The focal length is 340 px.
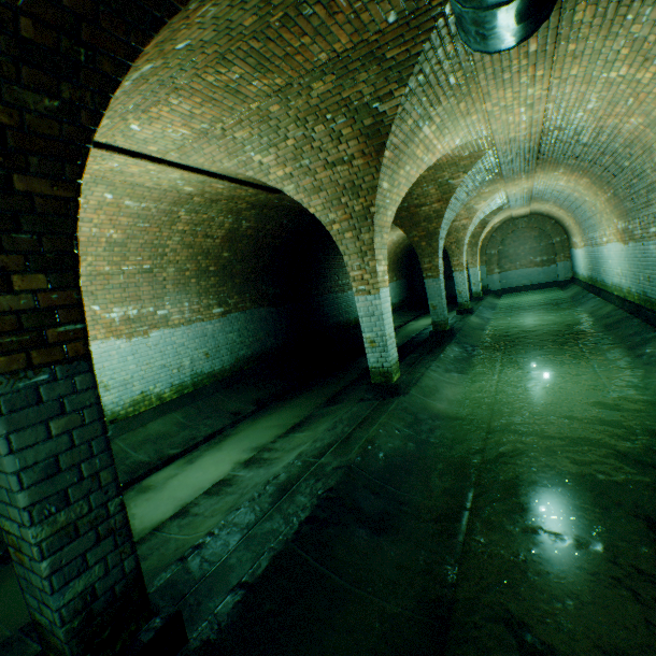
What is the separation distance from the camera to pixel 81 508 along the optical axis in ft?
5.95

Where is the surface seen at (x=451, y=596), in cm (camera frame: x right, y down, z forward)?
(91, 198, 251)

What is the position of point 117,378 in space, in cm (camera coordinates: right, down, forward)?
(-419, 100, 684)

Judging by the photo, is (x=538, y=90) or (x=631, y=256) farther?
(x=631, y=256)

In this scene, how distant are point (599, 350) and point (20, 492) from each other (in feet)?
31.3

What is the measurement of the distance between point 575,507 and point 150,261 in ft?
26.3

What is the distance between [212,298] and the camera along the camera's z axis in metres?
9.05

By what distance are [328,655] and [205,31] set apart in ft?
15.3

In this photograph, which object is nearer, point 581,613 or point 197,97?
point 581,613

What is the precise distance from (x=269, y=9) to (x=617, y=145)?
7.16 meters

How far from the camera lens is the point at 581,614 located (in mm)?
2341

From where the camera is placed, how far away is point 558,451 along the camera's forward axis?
431 centimetres

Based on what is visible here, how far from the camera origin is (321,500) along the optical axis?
133 inches

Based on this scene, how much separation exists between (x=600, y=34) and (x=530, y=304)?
15.2 meters

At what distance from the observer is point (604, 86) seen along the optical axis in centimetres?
495

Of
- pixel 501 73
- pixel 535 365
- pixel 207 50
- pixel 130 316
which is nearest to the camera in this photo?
pixel 207 50

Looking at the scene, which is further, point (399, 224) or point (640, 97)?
point (399, 224)

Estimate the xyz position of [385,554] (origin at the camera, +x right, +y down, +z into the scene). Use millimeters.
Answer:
(494, 1949, 2935)

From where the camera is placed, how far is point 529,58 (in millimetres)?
4121

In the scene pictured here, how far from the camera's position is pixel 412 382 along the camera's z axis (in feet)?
21.7

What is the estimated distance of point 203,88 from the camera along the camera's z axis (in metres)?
3.74

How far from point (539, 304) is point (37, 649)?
755 inches

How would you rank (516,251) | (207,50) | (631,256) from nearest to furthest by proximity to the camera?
(207,50), (631,256), (516,251)
